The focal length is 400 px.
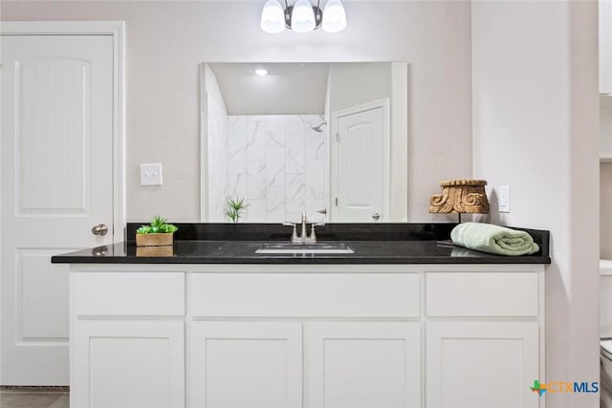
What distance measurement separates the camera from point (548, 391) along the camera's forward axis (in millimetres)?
1427

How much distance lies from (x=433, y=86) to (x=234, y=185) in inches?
44.6

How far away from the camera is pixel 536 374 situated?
4.60 feet

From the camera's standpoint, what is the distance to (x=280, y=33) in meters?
2.01

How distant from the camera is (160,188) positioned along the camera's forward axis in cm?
203

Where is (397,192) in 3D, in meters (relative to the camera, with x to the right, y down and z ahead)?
(0.46, -0.06, 2.01)

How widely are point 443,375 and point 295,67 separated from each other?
154 cm

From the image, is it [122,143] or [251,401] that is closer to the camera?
[251,401]

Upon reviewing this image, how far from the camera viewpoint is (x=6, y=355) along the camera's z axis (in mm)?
2027

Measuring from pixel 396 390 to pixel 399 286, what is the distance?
37 centimetres

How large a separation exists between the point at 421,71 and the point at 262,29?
83cm

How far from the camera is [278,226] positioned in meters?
2.03

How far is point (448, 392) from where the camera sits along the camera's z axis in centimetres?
141

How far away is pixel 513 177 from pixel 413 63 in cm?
77

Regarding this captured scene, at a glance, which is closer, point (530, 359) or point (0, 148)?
point (530, 359)

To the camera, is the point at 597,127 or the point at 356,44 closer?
the point at 597,127

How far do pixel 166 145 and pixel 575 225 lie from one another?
1794 millimetres

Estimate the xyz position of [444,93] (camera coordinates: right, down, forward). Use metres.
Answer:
(0.70, -0.57, 2.01)

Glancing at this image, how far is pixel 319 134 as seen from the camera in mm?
1999

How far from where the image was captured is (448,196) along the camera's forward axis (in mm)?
1869

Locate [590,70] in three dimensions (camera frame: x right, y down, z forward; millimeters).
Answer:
(940, -442, 1305)
